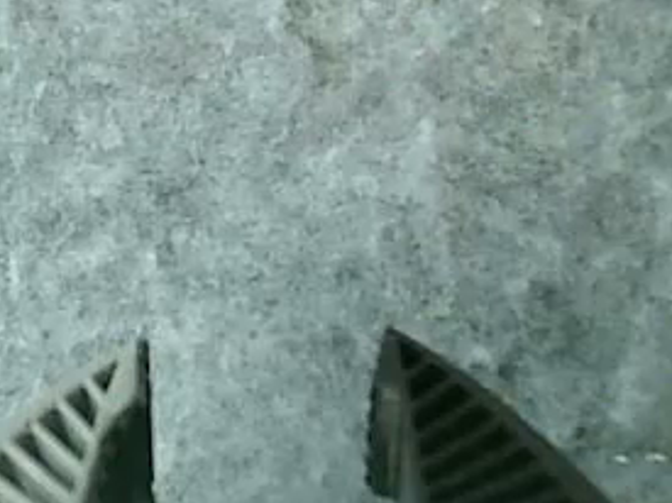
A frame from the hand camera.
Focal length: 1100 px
the surface at (639, 487) z distance from camera:
5.9 inches
the surface at (296, 311) z-depth:
6.5 inches
the surface at (235, 157) camera distance:
6.8 inches
